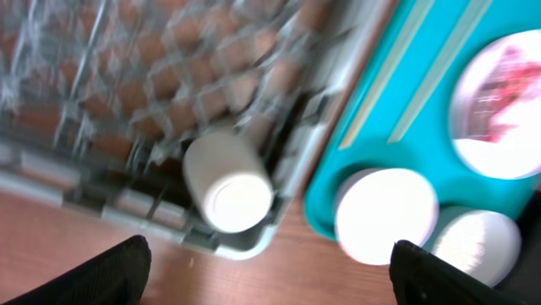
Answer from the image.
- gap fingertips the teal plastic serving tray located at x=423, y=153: 0.33 m
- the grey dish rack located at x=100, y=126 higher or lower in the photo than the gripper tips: higher
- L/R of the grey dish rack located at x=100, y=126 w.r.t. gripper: left
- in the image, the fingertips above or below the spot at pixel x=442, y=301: above
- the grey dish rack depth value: 0.27 m
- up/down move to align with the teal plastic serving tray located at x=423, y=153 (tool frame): down: 0.09 m
